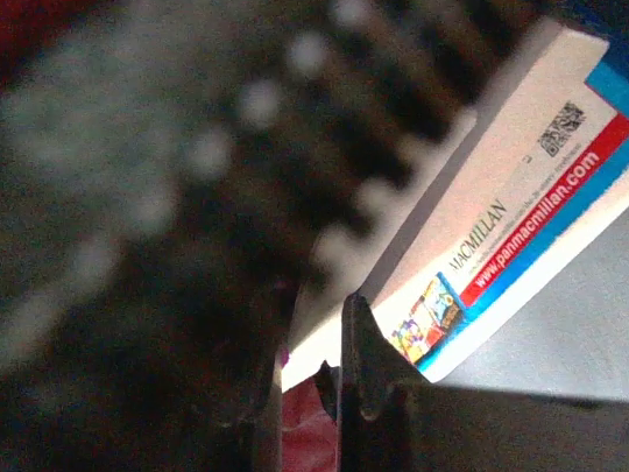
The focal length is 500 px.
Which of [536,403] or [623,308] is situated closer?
[536,403]

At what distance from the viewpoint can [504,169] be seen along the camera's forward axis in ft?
0.399

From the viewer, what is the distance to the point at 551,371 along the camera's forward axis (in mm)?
155

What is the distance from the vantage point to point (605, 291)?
0.447 ft

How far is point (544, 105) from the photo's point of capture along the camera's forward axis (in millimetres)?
108

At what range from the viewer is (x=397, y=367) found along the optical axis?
0.093 metres

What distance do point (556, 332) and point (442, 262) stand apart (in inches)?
1.64

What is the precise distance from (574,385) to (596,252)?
0.142 feet

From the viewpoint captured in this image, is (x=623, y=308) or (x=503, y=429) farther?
(x=623, y=308)

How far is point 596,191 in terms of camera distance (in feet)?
0.359

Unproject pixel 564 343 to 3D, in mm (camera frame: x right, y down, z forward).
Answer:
(75, 32, 150)

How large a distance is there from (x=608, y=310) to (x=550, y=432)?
12.4 centimetres

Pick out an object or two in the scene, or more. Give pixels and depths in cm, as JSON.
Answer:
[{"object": "book", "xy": [520, 196], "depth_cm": 12.5}]

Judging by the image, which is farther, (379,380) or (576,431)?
(379,380)

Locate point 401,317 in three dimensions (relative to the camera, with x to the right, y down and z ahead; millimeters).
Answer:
(29, 28, 169)

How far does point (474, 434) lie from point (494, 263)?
110mm

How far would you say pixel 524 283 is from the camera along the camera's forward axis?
0.136 m

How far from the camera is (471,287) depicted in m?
0.143
